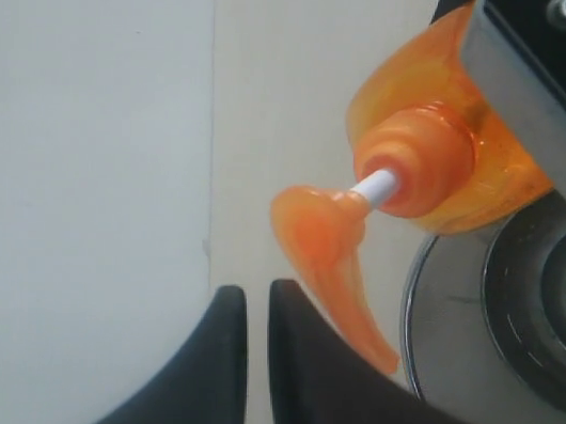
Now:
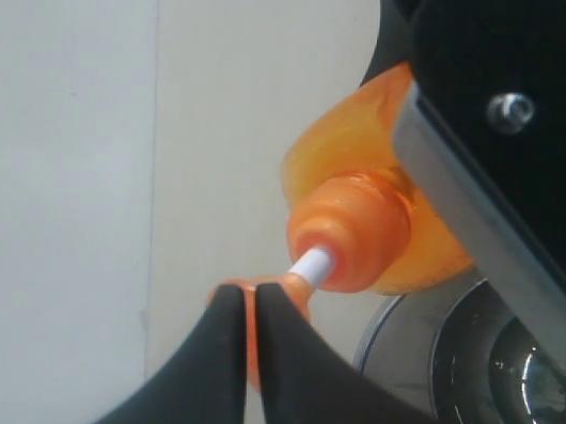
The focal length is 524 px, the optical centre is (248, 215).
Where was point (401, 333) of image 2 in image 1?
[455, 248]
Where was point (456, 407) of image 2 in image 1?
[507, 314]
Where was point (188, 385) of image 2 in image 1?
on the gripper
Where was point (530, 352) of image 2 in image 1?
out of view
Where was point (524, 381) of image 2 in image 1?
out of view
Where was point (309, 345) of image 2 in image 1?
on the gripper
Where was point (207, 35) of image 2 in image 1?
out of view
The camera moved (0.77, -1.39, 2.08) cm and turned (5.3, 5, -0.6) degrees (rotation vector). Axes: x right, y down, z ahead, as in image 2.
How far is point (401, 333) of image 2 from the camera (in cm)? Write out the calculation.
Same point in image 1: (455, 248)
Lens distortion: small
With the camera's turn undone = (455, 248) rotated by (-5.3, -5, 0.6) degrees = (405, 297)
Disparity in y = 297 - 333 = -36 px
Pixels from centre = 297 - 215 = 82 px
Depth = (focal length * move down - pixels from centre * move ahead) / disparity = (524 * (-1.39) - 82 * 2.08) / (-36) = (-728.36 - 170.56) / (-36) = -898.92 / (-36) = 25.0 cm
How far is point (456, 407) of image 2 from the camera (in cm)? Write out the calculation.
Same point in image 1: (507, 314)
Lens distortion: small
With the camera's turn undone = (507, 314) rotated by (-5.3, -5, 0.6) degrees = (456, 363)
Disparity in y = 363 - 407 = -44 px
Pixels from centre = 363 - 215 = 148 px
Depth = (focal length * move down - pixels from centre * move ahead) / disparity = (524 * (-1.39) - 148 * 2.08) / (-44) = (-728.36 - 307.84) / (-44) = -1036.2 / (-44) = 23.6 cm
